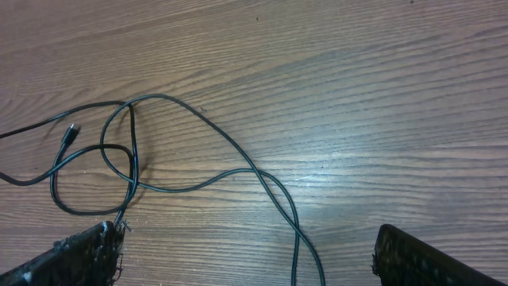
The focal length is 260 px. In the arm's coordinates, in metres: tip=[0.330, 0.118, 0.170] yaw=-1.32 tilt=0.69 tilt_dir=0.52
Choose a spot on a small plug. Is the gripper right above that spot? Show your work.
Small plug: pixel (73, 130)
Spot straight below the gripper: (289, 214)
Offset right in the picture ≈ -0.295 m
Offset up in the picture ≈ 0.106 m
Picture right, in the arm's axes = (cos(yaw), sin(yaw)) = (cos(-1.32), sin(-1.32)) = (0.248, -0.969)
Picture up, in the arm's axes = (-sin(yaw), cos(yaw)) = (0.969, 0.248)
Move = offset right × picture right + offset up × picture up = -0.295 × (0.248, -0.969) + 0.106 × (0.969, 0.248) = (0.030, 0.312) m
New position = tip + move = (0.330, 0.118) + (0.030, 0.312) = (0.360, 0.430) m
Length of the move = √(0.030² + 0.312²) = 0.313 m
Lined up (within 0.02 m)? 0.313 ≥ 0.02, so no
